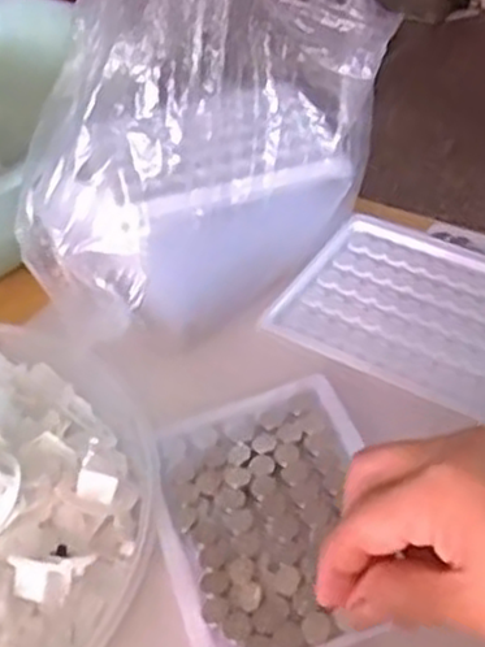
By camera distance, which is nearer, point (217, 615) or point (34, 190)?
point (217, 615)

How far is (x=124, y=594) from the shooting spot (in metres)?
0.380

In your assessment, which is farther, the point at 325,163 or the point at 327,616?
the point at 325,163

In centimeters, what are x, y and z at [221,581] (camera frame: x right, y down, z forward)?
(-0.8, 10.1, 37.5)

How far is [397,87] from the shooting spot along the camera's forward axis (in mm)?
1945

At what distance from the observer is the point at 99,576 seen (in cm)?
38.7

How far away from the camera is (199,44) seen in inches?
15.21

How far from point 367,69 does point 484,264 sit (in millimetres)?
127

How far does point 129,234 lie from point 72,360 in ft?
0.220

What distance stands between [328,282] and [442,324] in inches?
2.55

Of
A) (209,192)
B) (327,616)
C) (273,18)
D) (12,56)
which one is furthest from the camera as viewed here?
(12,56)

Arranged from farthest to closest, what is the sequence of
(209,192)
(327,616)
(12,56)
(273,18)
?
(12,56)
(209,192)
(273,18)
(327,616)

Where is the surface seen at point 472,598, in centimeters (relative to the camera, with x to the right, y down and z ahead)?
(7.5, 8.8, 30.5)

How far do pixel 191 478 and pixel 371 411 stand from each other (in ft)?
0.284

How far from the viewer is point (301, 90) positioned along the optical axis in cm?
42.2

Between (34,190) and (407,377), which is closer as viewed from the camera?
(407,377)

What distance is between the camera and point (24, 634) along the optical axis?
358 millimetres

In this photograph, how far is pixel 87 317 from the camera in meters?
0.471

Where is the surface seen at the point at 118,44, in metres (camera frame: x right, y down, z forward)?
(-0.054, -0.122, 0.391)

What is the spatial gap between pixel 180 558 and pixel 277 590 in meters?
0.043

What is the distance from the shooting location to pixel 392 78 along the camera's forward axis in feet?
6.365

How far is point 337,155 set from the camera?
45.2 cm

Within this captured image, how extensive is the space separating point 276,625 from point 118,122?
8.67 inches
